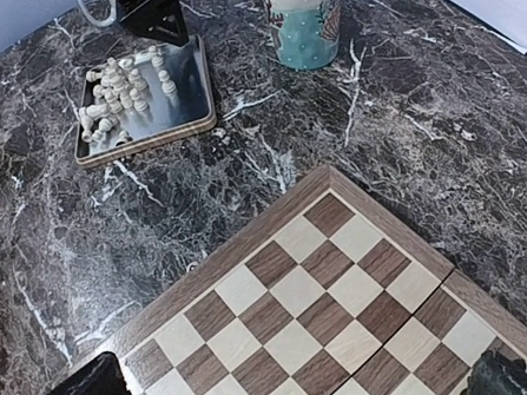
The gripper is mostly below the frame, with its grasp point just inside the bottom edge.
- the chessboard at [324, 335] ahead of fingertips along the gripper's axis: 13.3 centimetres
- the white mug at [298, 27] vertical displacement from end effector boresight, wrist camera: 5.4 centimetres up
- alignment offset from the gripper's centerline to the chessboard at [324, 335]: 1.8 centimetres right; 12.9 centimetres down
